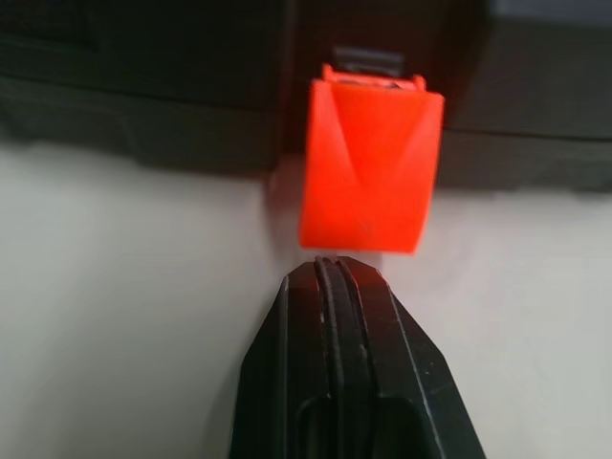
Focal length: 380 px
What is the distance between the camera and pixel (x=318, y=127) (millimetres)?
Measured from the camera, pixel (x=318, y=127) is 72 millimetres away.
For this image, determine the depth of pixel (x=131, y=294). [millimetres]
Pixel (x=131, y=294) has a depth from the camera of 88 millimetres.
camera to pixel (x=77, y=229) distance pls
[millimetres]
From where the picture was taken, pixel (x=77, y=229) is about 93 millimetres away.
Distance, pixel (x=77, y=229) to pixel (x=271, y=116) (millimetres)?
Pixel (x=77, y=229) and pixel (x=271, y=116) are 56 millimetres apart.
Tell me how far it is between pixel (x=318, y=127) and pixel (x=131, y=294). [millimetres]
Pixel (x=318, y=127) and pixel (x=131, y=294) are 58 millimetres apart.
